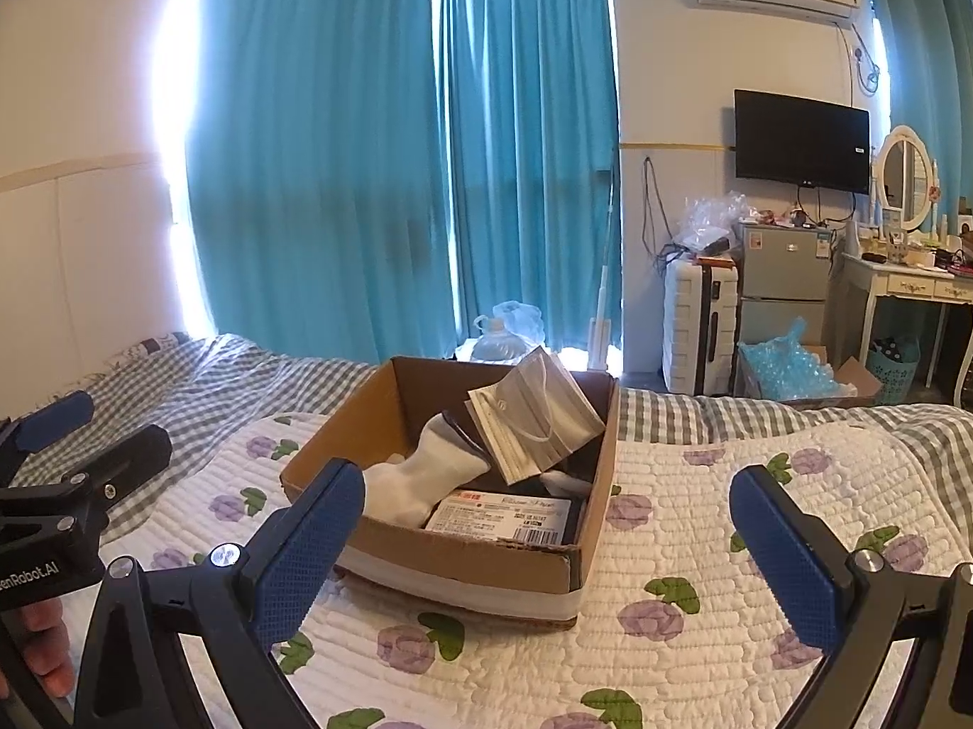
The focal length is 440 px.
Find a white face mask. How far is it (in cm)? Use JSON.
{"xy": [533, 418], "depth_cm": 34.8}
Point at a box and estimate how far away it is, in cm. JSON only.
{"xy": [501, 579], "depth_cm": 23.3}
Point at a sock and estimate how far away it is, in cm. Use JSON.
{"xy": [402, 492], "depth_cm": 29.1}
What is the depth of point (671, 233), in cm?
203.0
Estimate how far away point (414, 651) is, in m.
0.241
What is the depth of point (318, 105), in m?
1.217
